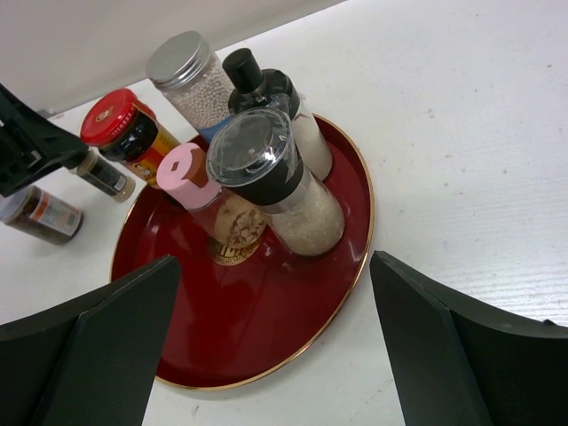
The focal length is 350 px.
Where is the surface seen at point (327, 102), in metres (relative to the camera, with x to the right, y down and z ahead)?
(0.049, -0.133, 0.408)

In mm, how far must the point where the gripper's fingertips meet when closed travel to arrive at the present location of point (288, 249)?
184

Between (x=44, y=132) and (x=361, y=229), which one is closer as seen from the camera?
(x=361, y=229)

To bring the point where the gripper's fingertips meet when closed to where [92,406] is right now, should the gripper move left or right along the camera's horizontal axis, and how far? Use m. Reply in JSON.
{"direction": "left", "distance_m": 0.042}

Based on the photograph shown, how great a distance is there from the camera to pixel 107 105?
1.089ft

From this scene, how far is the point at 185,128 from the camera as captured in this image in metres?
0.506

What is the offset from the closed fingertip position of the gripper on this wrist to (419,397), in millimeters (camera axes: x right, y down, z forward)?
(42, 31, -54)

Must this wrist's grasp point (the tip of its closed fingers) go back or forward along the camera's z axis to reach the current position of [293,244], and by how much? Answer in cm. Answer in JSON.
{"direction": "forward", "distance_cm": 15.1}

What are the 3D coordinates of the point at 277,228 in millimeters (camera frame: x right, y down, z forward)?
(-7, 10, 287)

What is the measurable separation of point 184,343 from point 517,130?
1.172 feet

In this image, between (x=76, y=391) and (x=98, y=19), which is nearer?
(x=76, y=391)

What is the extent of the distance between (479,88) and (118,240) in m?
0.419

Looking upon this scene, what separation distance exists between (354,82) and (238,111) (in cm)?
18.5

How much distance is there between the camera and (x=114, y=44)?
619mm

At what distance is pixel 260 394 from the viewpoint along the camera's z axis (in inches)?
11.19

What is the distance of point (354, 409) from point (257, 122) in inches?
8.43

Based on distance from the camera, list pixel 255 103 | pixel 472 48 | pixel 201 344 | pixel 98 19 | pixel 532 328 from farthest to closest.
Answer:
pixel 98 19 > pixel 472 48 > pixel 201 344 > pixel 255 103 > pixel 532 328

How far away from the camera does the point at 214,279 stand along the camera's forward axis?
35.4cm

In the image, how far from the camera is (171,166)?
0.290m

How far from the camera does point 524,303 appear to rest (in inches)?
9.33

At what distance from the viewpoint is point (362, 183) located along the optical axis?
324 millimetres

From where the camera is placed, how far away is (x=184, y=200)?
0.946 ft

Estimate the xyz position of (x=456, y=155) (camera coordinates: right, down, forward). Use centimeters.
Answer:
(15.2, -5.4, 30.8)

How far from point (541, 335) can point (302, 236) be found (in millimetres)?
233

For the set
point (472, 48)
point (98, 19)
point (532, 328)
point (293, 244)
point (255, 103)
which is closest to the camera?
point (532, 328)

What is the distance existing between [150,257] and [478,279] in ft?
1.108
